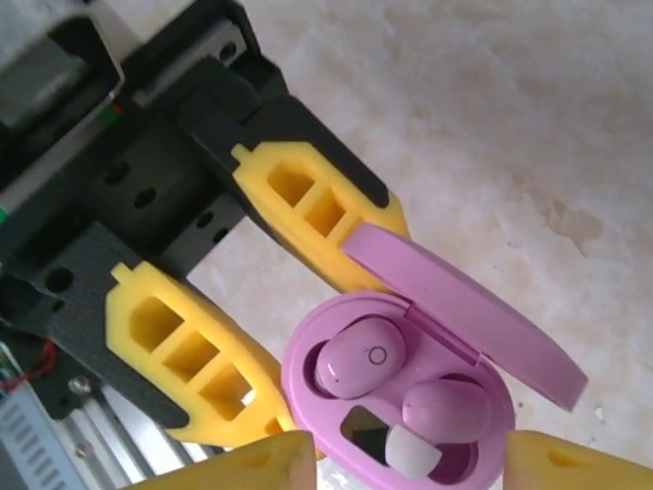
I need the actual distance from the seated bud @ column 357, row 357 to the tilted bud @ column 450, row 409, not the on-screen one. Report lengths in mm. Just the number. 24
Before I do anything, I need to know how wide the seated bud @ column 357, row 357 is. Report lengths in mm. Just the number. 15
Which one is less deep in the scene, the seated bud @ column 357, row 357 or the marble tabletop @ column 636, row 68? seated bud
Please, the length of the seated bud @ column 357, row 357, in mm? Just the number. 22
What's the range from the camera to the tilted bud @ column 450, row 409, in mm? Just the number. 127
